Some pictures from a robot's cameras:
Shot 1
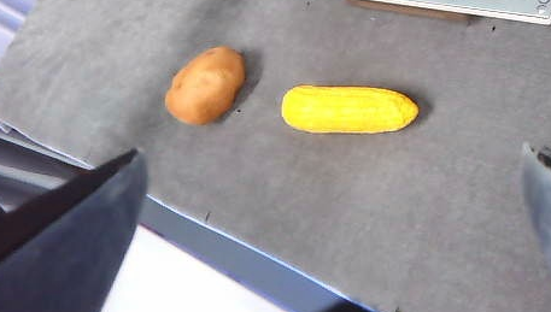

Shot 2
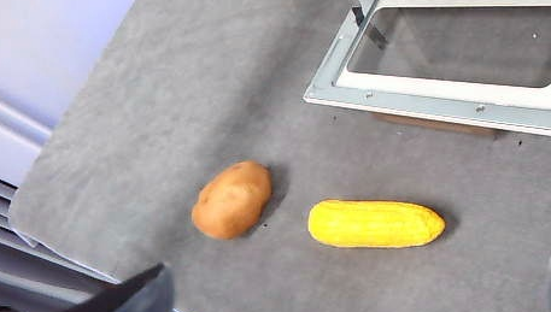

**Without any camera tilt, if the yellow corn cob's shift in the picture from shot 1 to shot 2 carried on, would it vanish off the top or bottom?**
bottom

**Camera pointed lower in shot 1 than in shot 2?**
yes

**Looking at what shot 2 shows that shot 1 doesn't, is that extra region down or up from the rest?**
up

